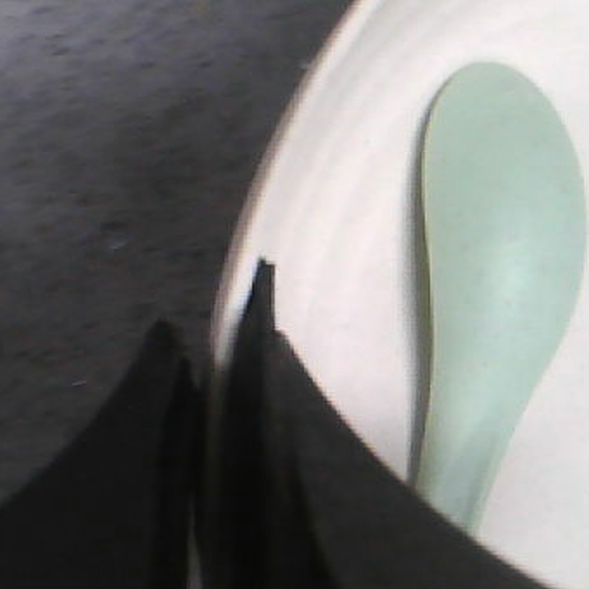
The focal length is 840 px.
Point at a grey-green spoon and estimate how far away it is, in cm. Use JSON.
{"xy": [503, 175], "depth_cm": 17.8}
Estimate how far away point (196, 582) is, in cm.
11.0
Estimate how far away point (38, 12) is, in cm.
23.6
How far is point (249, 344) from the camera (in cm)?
11.4
